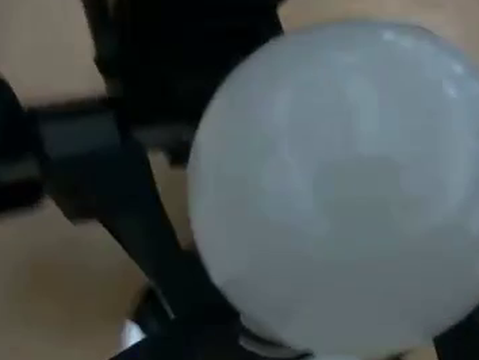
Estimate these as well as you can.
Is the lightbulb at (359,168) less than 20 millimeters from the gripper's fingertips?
nope

